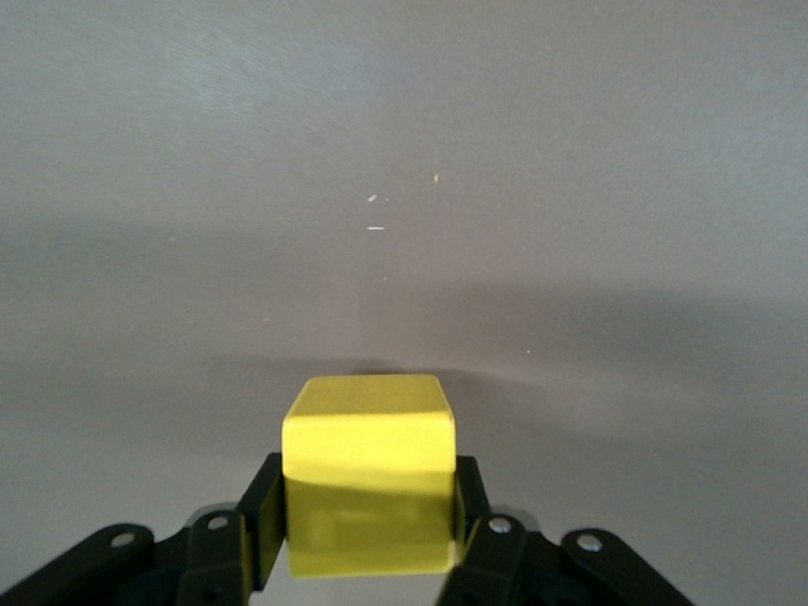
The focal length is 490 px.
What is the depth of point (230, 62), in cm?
19.4
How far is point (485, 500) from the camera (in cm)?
12.8
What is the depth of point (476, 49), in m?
0.19
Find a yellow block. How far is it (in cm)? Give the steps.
Location: (369, 438)
Edge pixels: (284, 477), (453, 472)
Size in the image = sqrt((453 - 284)^2 + (477 - 472)^2) = 169 px
Actual size: about 4.8 cm
Distance = focal length * actual size / size in the image = 490 * 4.8 / 169 = 13.9 cm
